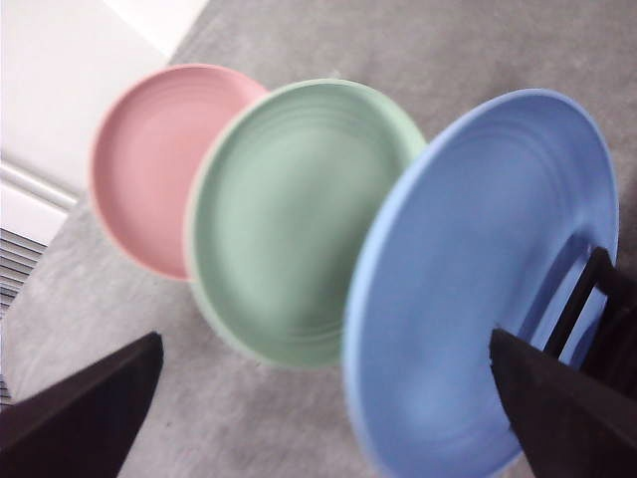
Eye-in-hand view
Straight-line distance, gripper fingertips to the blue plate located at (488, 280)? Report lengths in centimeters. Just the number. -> 14.3
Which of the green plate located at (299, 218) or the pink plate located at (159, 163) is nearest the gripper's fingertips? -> green plate
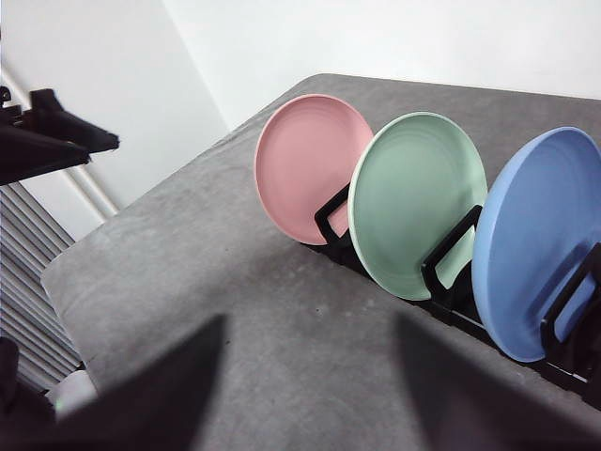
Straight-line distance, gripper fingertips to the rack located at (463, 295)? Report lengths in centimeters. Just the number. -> 37.6
